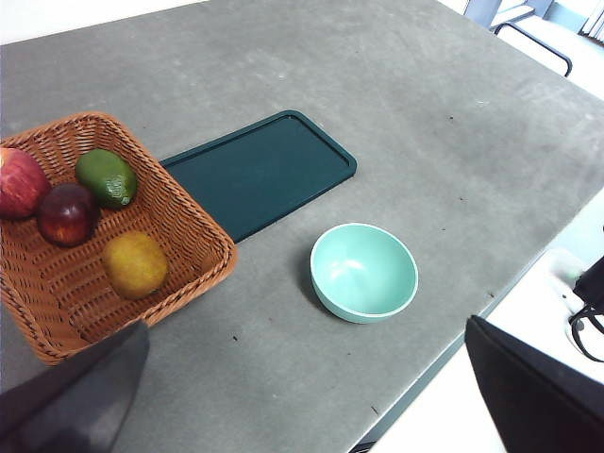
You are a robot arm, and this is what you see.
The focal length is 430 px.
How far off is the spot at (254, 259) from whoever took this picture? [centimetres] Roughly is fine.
51 centimetres

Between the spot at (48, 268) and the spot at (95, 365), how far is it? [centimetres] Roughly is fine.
42 centimetres

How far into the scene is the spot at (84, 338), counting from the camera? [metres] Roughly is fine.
0.42 metres

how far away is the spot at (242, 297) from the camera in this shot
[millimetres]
480 millimetres

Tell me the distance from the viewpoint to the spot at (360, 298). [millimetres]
500 millimetres

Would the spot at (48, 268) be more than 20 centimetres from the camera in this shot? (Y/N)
Y

